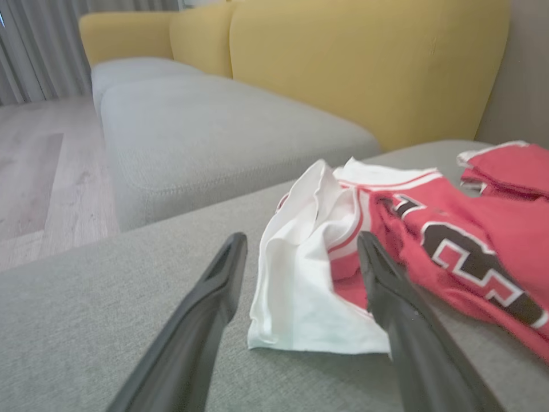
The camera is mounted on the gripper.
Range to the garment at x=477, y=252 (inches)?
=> Its depth is about 6.0 inches.
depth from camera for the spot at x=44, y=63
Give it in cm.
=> 268.7 centimeters from the camera.
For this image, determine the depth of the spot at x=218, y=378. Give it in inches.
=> Roughly 5.8 inches.
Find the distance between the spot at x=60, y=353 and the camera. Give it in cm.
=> Approximately 16.8 centimeters.
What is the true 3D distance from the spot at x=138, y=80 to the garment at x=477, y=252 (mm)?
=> The distance is about 1470 millimeters.
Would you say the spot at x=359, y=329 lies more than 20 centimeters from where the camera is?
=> No
